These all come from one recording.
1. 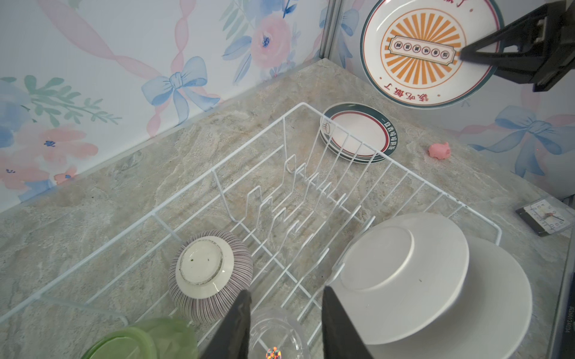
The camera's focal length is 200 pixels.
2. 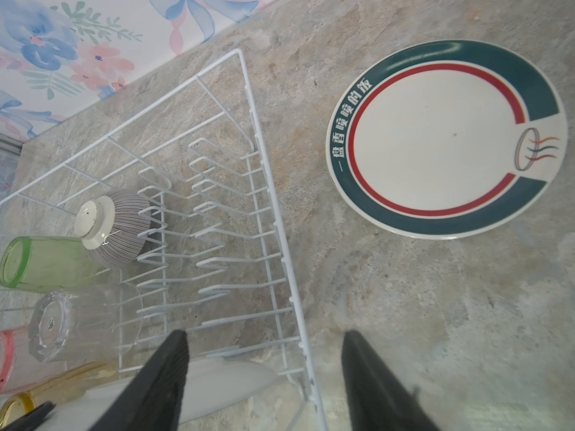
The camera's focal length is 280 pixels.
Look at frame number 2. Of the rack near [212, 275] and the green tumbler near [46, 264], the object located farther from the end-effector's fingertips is the green tumbler.
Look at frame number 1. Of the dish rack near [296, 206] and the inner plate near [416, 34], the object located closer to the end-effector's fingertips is the dish rack.
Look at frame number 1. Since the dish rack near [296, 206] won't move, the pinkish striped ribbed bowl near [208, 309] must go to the right in the image to meet it.
